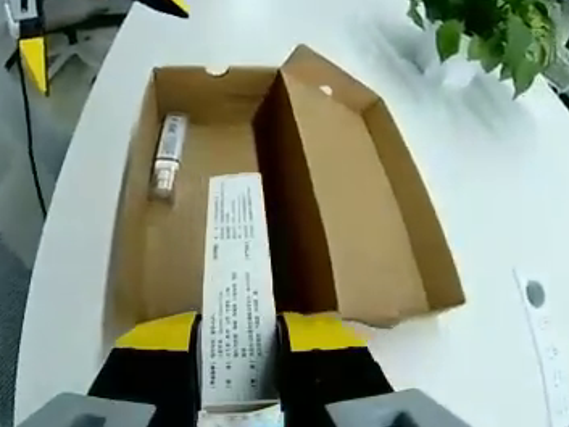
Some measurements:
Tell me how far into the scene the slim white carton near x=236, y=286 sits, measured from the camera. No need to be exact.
I'd estimate 5 inches.

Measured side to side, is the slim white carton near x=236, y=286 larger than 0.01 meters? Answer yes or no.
Yes.

